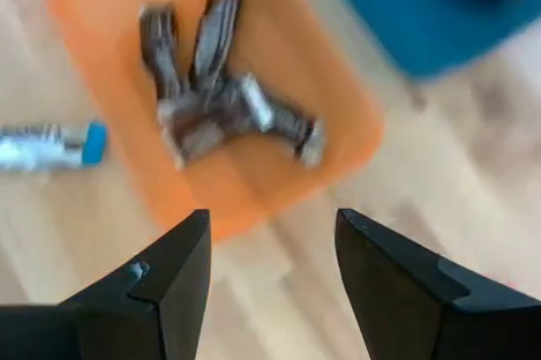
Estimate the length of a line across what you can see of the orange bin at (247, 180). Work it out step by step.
Actual span ≈ 16.6 cm
Edge pixels: (108, 125), (310, 9)
Apparent span = √((310 − 108)² + (125 − 9)²) = 233 px
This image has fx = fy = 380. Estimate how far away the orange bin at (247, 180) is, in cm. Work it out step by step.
Depth = focal length × actual span / apparent span = 380 × 16.6 / 233 = 27.1 cm
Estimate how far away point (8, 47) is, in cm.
29.2
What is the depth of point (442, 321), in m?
0.06
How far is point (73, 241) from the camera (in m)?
0.27
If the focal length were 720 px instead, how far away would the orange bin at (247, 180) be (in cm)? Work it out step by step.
Depth = focal length × actual span / apparent span = 720 × 16.6 / 233 = 51.3 cm
